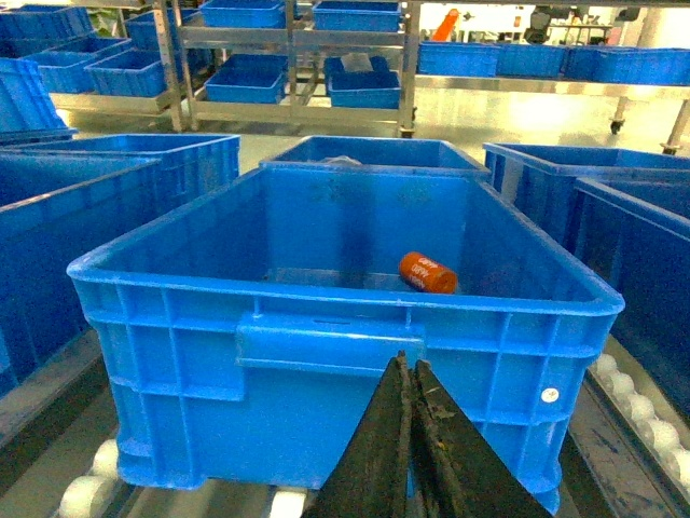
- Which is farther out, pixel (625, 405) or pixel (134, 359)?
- Pixel (625, 405)
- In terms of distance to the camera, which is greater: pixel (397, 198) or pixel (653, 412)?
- Pixel (397, 198)
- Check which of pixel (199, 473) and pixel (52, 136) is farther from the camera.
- Pixel (52, 136)
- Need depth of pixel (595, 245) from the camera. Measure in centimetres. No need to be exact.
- Approximately 58 centimetres
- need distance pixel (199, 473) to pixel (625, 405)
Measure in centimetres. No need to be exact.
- Approximately 41 centimetres
